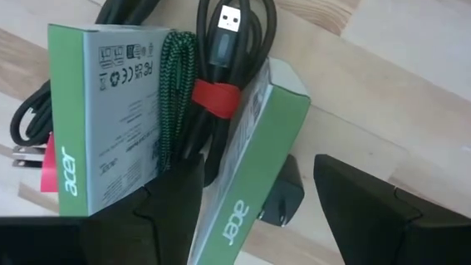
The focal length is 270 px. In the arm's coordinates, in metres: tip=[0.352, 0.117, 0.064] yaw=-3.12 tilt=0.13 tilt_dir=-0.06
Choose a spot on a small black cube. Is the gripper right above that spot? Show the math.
Small black cube: at (283, 198)
Going straight down, the gripper lands at: (259, 163)
Offset right in the image ≈ 0.014 m
Offset up in the image ≈ -0.043 m
Image right, in the arm's axes = (cos(yaw), sin(yaw)) = (cos(-3.12), sin(-3.12)) = (-1.000, -0.022)
Image up, in the arm's axes = (-sin(yaw), cos(yaw)) = (0.022, -1.000)
Move = offset right × image right + offset up × image up = 0.014 × (-1.000, -0.022) + (-0.043) × (0.022, -1.000) = (-0.015, 0.043) m
New position = tip + move = (0.352, 0.117) + (-0.015, 0.043) = (0.337, 0.160) m
Length of the move = √((-0.015)² + 0.043²) = 0.046 m
Lined up (within 0.02 m)? 0.046 ≥ 0.02, so no
